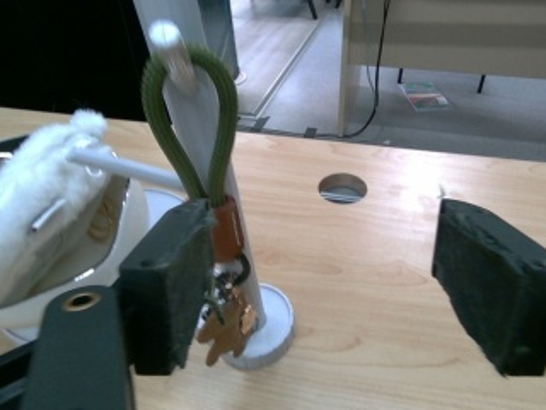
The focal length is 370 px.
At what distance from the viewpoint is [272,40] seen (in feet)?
8.468

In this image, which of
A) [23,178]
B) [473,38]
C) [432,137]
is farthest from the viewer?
[432,137]

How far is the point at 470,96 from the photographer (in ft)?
5.906

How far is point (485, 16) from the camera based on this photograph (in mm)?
1171

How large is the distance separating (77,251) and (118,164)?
0.389 ft

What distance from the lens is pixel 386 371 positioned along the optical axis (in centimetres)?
23.5

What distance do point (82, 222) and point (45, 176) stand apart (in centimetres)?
5.7

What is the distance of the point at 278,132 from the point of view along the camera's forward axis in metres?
1.675

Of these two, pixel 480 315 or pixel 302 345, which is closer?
pixel 480 315

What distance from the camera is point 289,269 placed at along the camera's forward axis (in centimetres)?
30.4

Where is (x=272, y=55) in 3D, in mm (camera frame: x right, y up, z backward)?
(-2, 953, -2365)

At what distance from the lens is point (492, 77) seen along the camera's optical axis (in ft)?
6.340

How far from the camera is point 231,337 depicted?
205mm

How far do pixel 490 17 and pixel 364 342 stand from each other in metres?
1.330

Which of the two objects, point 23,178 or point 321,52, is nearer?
point 23,178

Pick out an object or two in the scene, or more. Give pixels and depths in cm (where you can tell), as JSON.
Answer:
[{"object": "white post", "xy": [193, 154], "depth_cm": 14.6}, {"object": "white bowl", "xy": [36, 299]}, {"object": "fluffy white pouch", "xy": [14, 222], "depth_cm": 18.2}, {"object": "table", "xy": [342, 187], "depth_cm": 39.5}]

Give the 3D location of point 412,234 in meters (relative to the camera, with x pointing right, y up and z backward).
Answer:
(0.123, -0.026, -0.321)

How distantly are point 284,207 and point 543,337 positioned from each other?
0.983 feet
